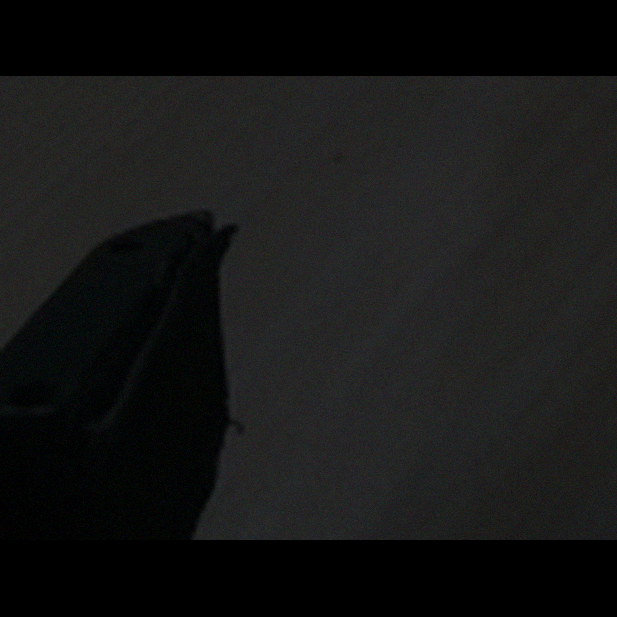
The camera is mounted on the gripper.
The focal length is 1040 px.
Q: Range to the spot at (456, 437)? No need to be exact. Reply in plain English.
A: Looking through the camera, the spot at (456, 437) is about 14 centimeters away.
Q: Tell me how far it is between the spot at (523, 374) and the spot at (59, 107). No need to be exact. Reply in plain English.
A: Measured in 3D, the distance from the spot at (523, 374) to the spot at (59, 107) is 9 centimeters.
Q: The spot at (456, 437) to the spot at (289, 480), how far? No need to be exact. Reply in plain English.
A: The 3D distance between the spot at (456, 437) and the spot at (289, 480) comes to 2 centimeters.
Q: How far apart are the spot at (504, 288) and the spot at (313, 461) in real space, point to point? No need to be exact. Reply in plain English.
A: Straight-line distance, the spot at (504, 288) to the spot at (313, 461): 4 centimeters.
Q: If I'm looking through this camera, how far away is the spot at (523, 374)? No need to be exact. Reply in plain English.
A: From the lens, the spot at (523, 374) is about 15 centimeters away.
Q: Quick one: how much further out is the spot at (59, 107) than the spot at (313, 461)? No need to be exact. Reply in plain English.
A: Taking the spot at (313, 461) as the reference, the spot at (59, 107) is farther away by 4 centimeters.
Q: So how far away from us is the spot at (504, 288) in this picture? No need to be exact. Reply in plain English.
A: The spot at (504, 288) lies at roughly 15 centimeters from the camera.
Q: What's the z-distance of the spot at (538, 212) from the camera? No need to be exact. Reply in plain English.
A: The depth of the spot at (538, 212) is 16 centimeters.
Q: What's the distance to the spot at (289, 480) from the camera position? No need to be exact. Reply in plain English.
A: Along the camera's viewing axis, the spot at (289, 480) is 15 centimeters out.
